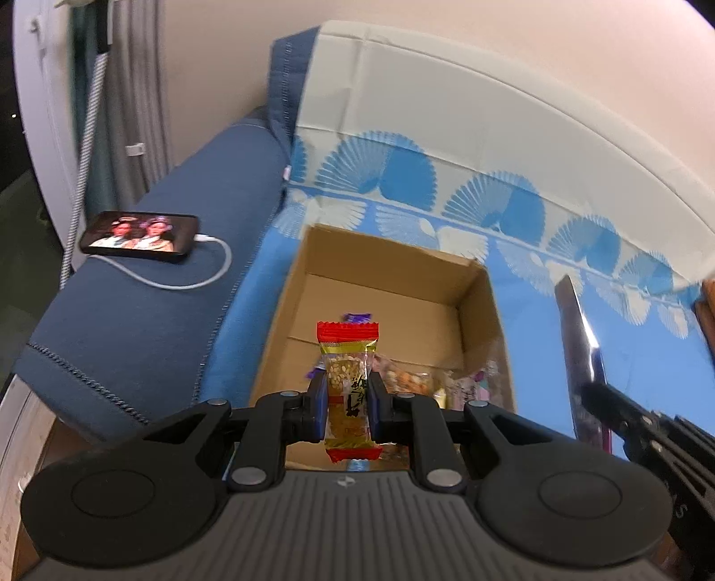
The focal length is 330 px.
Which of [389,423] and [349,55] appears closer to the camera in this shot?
[389,423]

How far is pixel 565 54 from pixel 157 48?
1.105 meters

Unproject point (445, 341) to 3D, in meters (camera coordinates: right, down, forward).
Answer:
(0.152, 0.068, 0.505)

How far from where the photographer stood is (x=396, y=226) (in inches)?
28.32

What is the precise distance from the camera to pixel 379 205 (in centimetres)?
73.3

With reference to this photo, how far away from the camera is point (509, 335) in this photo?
1.856 ft

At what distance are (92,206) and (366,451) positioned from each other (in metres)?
0.925

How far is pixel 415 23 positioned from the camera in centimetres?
58.3

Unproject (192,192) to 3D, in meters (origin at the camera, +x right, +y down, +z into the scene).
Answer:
(-0.238, -0.161, 0.448)

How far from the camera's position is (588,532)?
3.5 centimetres

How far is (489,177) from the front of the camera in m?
0.669

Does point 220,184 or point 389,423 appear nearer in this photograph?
point 389,423

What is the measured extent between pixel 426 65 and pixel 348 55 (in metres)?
0.159

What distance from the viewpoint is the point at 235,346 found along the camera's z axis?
0.462 metres

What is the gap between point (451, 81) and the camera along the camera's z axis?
1.823ft

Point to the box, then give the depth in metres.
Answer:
(384, 285), 0.547 metres

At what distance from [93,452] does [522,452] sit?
0.100m

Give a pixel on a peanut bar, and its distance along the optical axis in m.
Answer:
[349, 385], 0.142 m

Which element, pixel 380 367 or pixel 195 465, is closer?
pixel 195 465
